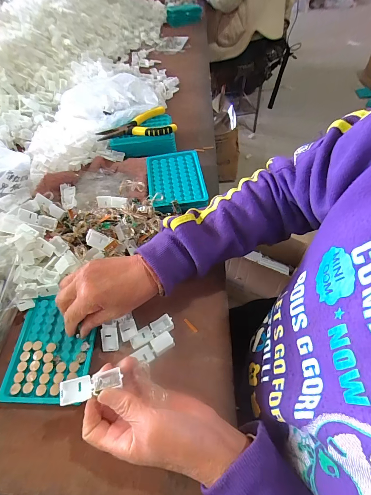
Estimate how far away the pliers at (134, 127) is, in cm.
54.8
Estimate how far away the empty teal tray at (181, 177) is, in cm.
48.7
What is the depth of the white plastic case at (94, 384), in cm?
25.2
